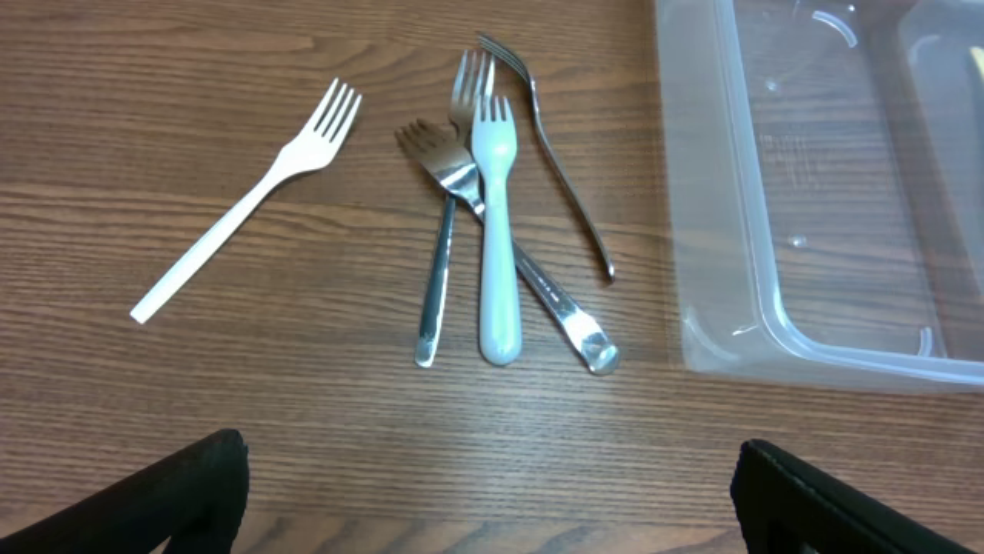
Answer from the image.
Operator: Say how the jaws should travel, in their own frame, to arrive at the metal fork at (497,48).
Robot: right: 0.003 m / up: 0.063 m / forward: 0.295 m
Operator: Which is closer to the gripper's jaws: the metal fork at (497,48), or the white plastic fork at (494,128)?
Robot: the white plastic fork
